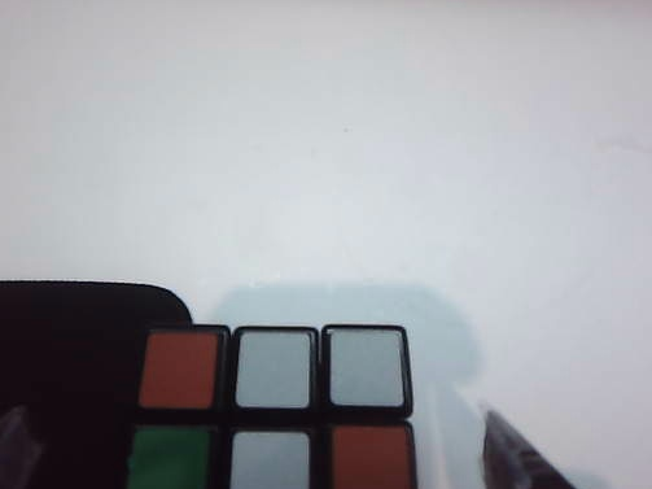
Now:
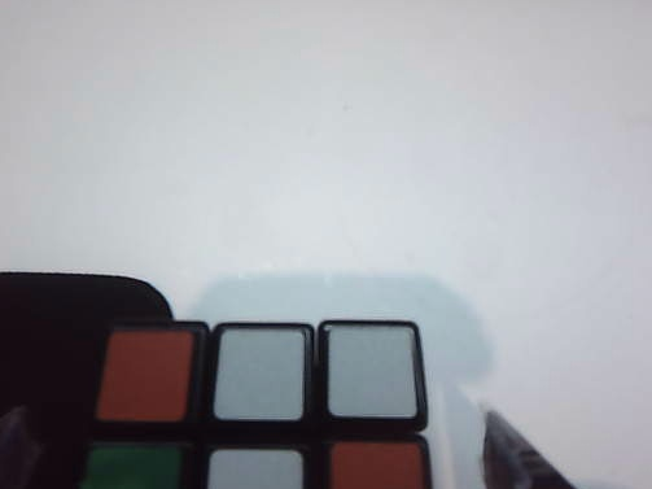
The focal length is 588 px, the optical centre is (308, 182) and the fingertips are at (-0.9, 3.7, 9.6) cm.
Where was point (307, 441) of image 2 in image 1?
[312, 425]
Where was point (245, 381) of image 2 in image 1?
[261, 376]
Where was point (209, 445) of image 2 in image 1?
[232, 428]
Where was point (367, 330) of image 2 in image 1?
[362, 333]
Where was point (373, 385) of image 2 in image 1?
[368, 379]
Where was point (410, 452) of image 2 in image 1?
[398, 435]
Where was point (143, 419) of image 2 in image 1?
[177, 406]
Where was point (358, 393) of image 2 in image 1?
[355, 386]
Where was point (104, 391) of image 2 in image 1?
[144, 383]
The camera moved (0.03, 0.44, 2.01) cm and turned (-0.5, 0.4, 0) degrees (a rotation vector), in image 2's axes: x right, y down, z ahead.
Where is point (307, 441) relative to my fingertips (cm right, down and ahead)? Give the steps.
Same point in image 1: (312, 425)
Lens distortion: small
Without the rotation = (312, 425) rotated by (0.5, -0.4, 0) degrees = (308, 419)
Disparity in y = 419 - 441 = -22 px
Pixels from centre = 419 - 182 = 237 px
Depth = (focal length * move down - pixels from centre * move ahead) / disparity = (588 * 0.44 - 237 * 2.01) / (-22) = (258.72 - 476.37) / (-22) = -217.65 / (-22) = 9.9 cm
Right of the camera = (x - centre x) * depth / focal length = (307 - 308) * 9.9 / 588 = 0.0 cm
Down from the camera = (y - centre y) * depth / focal length = (441 - 182) * 9.9 / 588 = 4.4 cm
From the fingertips = (right, down, depth) - fingertips = (0.0, 4.4, 9.9) - (-0.9, 3.7, 9.6) = (0.9, 0.7, 0.3) cm
Is that point where the fingertips would close? yes
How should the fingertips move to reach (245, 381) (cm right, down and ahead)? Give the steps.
Same point in image 1: (261, 376)
Lens distortion: small
Without the rotation = (261, 376) rotated by (0.5, -0.4, 0) degrees = (257, 370)
Disparity in x = 257 - 245 = 12 px
Pixels from centre = 257 - 308 = -51 px
Depth = (focal length * move right - pixels from centre * move ahead) / disparity = (588 * 0.03 - (-51) * 2.01) / 12 = (17.64 - (-102.51)) / 12 = 120.15 / 12 = 10.0 cm
Right of the camera = (x - centre x) * depth / focal length = (245 - 308) * 10.0 / 588 = -1.1 cm
Down from the camera = (y - centre y) * depth / focal length = (381 - 182) * 10.0 / 588 = 3.4 cm
From the fingertips = (right, down, depth) - fingertips = (-1.1, 3.4, 10.0) - (-0.9, 3.7, 9.6) = (-0.2, -0.3, 0.4) cm
Is that point where the fingertips would close? maybe
